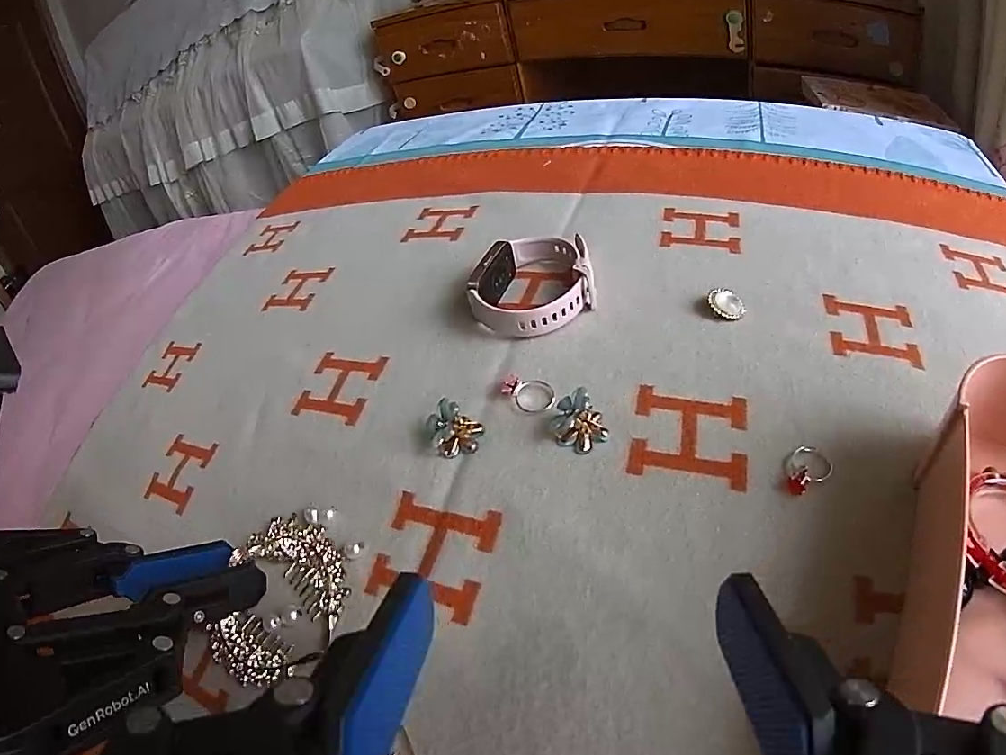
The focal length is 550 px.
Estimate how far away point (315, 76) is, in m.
1.000
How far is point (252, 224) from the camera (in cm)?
42.7
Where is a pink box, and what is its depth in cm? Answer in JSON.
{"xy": [974, 644], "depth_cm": 13.7}
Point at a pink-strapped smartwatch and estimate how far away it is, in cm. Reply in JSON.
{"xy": [489, 279], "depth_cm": 26.5}
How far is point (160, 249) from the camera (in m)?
0.788
